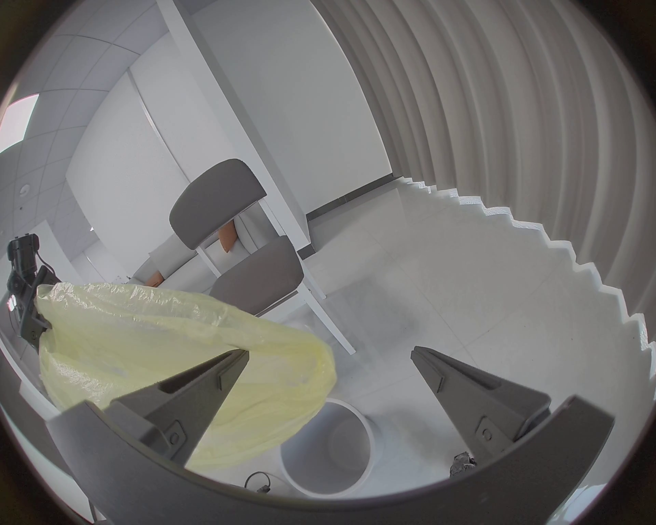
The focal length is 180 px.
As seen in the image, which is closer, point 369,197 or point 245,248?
point 245,248

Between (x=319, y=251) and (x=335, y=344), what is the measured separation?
80.8 centimetres

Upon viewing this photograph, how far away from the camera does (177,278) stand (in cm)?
136.8

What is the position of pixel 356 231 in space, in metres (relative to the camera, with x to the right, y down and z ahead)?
(0.231, -0.249, 1.380)

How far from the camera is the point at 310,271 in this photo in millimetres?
1233

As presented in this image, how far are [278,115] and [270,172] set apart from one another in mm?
881

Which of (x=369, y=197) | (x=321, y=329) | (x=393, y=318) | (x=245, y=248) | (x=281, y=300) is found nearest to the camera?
(x=281, y=300)

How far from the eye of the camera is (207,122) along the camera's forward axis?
1.320 m

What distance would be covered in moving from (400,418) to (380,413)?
0.068 meters

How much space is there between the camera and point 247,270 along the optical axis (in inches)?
23.28

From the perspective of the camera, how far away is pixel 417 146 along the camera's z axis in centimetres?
120.1

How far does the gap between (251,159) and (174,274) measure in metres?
1.497

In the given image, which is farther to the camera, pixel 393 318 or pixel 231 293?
pixel 393 318

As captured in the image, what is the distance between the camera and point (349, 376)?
23.25 inches

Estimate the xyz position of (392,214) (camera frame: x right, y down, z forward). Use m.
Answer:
(0.517, -0.388, 1.344)

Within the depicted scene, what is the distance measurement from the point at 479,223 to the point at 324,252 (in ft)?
3.515

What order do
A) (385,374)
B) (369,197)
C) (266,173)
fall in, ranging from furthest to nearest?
(369,197) → (266,173) → (385,374)

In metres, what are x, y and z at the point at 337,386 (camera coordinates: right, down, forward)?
(0.036, 0.462, 0.583)

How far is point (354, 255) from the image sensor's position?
1.152 m

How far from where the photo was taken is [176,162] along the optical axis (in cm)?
143.1

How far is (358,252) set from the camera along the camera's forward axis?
1.159 meters

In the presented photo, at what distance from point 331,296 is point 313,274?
277 millimetres
